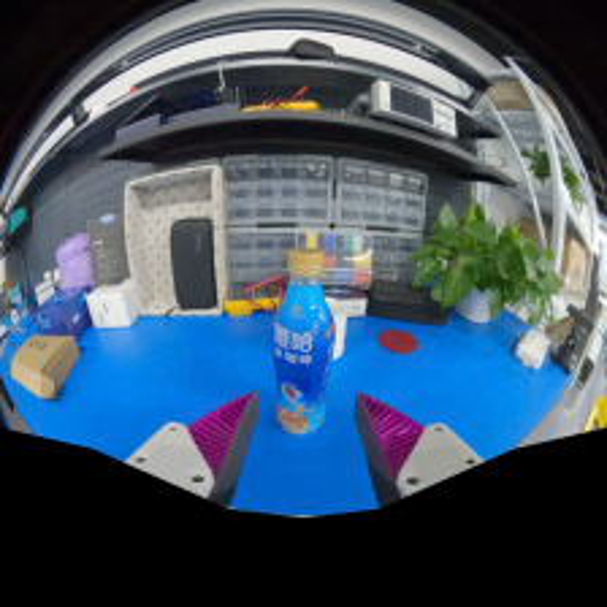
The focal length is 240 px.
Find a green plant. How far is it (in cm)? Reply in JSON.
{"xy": [470, 264], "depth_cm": 40.8}
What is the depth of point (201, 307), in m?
0.540
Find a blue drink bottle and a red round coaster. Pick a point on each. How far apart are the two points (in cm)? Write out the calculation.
Blue drink bottle: pixel (304, 326), depth ≈ 19.3 cm
Red round coaster: pixel (399, 342), depth ≈ 45.7 cm
Difference across the image ≈ 20.5 cm
Depth difference = 45.7 − 19.3 = 26.4 cm
Distance = √(difference across the image² + depth difference²) = √(20.5² + 26.4²) = 33.4 cm
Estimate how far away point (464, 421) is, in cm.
26.2
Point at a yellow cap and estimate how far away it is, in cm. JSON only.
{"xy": [302, 261], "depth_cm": 18.7}
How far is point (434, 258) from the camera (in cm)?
49.9
